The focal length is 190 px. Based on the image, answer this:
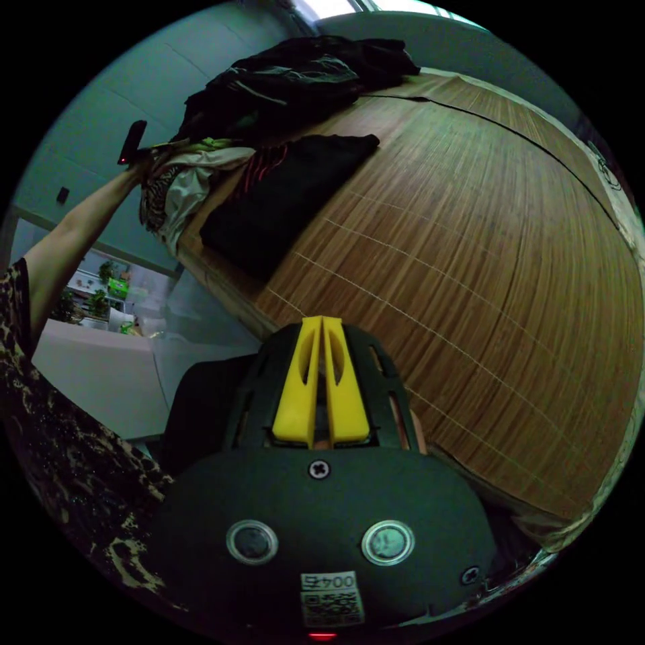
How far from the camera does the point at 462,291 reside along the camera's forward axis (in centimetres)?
19.4

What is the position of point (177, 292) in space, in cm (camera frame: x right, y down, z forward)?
(-155.3, -38.6, 159.8)

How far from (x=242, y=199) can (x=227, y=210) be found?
0.04m

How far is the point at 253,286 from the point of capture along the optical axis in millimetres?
306

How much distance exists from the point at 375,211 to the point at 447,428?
1.022 feet

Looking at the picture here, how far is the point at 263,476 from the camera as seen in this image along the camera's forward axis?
0.141ft

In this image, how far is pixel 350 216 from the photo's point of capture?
26.3 cm

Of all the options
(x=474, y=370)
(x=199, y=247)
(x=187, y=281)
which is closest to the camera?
(x=474, y=370)

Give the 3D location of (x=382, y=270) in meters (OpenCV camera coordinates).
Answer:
(0.075, -0.077, 0.234)

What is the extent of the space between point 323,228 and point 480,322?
260 mm

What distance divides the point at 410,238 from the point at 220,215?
1.284 ft

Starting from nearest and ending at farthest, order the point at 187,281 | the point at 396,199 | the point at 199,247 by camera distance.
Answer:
the point at 396,199, the point at 199,247, the point at 187,281

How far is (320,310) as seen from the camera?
0.26 meters

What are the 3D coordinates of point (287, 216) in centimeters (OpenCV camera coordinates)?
(-6.2, -18.5, 27.3)

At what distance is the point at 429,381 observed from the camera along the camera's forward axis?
19.3 cm

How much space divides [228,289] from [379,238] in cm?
28.2

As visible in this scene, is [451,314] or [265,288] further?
[265,288]

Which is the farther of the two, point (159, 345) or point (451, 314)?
point (159, 345)

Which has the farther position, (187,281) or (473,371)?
(187,281)

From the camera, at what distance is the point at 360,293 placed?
24.0cm

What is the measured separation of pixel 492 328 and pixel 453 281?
76 millimetres

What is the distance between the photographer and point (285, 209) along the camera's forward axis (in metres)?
0.27

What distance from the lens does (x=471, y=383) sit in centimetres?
17.4
